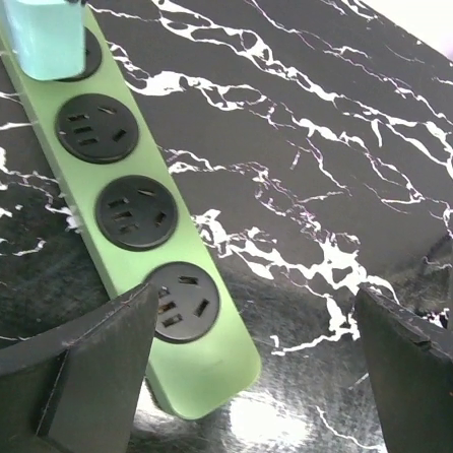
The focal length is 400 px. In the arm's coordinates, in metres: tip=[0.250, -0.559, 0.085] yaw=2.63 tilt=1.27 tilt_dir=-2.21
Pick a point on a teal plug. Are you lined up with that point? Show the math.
Teal plug: at (44, 29)
Spot straight below the gripper: (225, 317)
Offset right in the image ≈ -0.091 m
Offset up in the image ≈ 0.096 m
Image right, in the arm's axes = (cos(yaw), sin(yaw)) = (cos(2.63), sin(2.63)) = (-0.872, 0.490)
Image up, in the arm's axes = (-sin(yaw), cos(yaw)) = (-0.490, -0.872)
Move = offset right · image right + offset up · image up = -0.091 · (-0.872, 0.490) + 0.096 · (-0.490, -0.872) = (0.032, -0.128) m
Goal = tip + move = (0.250, -0.559) + (0.032, -0.128) = (0.282, -0.687) m
Distance to move = √(0.032² + (-0.128)²) = 0.132 m
Lined up (within 0.02 m)? 0.132 ≥ 0.02, so no
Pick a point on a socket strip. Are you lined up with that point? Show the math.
Socket strip: at (195, 376)
Spot straight below the gripper: (225, 317)
Offset right in the image ≈ -0.012 m
Offset up in the image ≈ -0.026 m
Image right, in the arm's axes = (cos(yaw), sin(yaw)) = (cos(2.63), sin(2.63)) = (-0.872, 0.490)
Image up, in the arm's axes = (-sin(yaw), cos(yaw)) = (-0.490, -0.872)
Move = offset right · image right + offset up · image up = -0.012 · (-0.872, 0.490) + (-0.026) · (-0.490, -0.872) = (0.023, 0.017) m
Goal = tip + move = (0.250, -0.559) + (0.023, 0.017) = (0.273, -0.542) m
Distance to move = √(0.023² + 0.017²) = 0.029 m
Lined up (within 0.02 m)? 0.029 ≥ 0.02, so no
